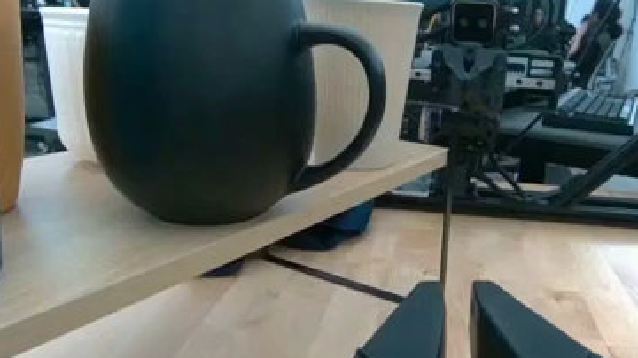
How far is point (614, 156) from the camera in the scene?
2.369 feet

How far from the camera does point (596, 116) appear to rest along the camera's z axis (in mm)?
1011

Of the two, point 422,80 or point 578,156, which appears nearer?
point 422,80

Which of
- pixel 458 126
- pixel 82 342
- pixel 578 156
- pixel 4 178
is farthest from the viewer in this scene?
pixel 578 156

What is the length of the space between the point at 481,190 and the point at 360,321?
37.2 centimetres

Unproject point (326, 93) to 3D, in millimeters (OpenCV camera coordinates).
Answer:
(6, -49, 339)

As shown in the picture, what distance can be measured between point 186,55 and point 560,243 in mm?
558

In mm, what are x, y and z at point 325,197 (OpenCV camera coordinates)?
(4, 10, 316)

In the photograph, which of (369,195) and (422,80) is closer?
(369,195)

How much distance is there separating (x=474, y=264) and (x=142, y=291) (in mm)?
434

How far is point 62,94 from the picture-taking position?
36.9 centimetres

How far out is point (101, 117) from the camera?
25.7 centimetres

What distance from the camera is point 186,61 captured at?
0.238 meters

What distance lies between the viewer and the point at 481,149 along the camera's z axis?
27.55 inches

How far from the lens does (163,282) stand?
0.787 ft

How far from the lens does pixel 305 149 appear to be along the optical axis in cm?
28.3

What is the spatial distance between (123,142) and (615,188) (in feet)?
2.685

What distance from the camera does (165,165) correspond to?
0.252m

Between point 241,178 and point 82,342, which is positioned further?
point 82,342

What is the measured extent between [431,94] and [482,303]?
0.479 m

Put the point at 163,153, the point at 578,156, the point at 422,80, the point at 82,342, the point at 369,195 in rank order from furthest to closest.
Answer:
the point at 578,156 > the point at 422,80 > the point at 82,342 > the point at 369,195 > the point at 163,153

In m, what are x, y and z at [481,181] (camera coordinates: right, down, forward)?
(0.232, 0.003, 0.798)

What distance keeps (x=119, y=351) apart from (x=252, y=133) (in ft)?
0.903
